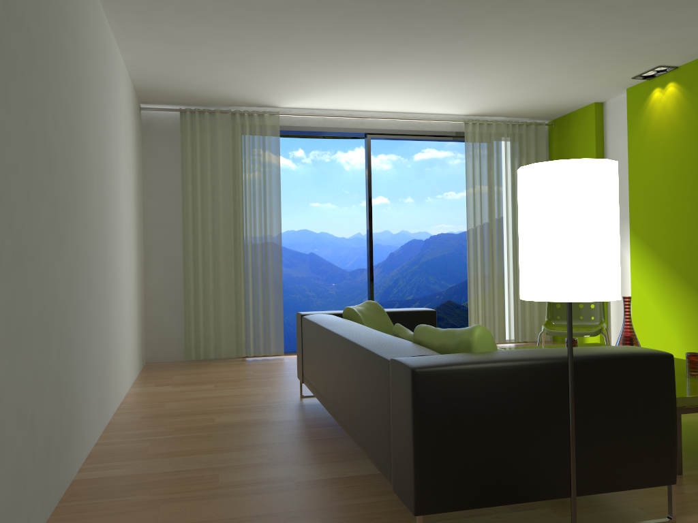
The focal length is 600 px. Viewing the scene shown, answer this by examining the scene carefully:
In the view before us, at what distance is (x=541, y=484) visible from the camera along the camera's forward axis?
205 centimetres

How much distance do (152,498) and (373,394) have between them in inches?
40.6

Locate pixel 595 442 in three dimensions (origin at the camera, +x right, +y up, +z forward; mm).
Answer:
(853, -629, 2093)

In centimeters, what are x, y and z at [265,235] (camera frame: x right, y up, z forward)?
(-88, 27, 635)

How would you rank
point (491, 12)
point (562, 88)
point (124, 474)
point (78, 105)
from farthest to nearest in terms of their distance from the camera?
1. point (562, 88)
2. point (491, 12)
3. point (78, 105)
4. point (124, 474)

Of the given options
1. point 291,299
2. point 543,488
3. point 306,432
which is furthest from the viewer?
point 291,299

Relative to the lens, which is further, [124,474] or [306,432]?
[306,432]

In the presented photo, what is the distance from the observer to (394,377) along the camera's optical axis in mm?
2139

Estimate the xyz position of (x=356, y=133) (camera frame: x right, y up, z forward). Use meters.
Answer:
(0.09, 1.43, 6.77)

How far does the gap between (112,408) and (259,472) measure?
1.60m

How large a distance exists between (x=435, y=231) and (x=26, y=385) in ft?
37.1

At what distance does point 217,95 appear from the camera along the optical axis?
5.88 m

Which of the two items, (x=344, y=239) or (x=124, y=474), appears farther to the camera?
(x=344, y=239)

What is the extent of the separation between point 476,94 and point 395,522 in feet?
15.6

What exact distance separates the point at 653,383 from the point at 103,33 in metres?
3.69

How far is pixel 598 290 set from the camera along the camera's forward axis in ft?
5.48

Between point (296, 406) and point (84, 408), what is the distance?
4.79 feet

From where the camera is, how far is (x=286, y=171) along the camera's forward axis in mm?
12760

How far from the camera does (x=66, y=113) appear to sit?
9.13ft

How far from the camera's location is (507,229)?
6970 mm

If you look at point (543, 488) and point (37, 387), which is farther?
point (37, 387)

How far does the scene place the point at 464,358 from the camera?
2077 mm

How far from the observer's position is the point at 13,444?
194cm
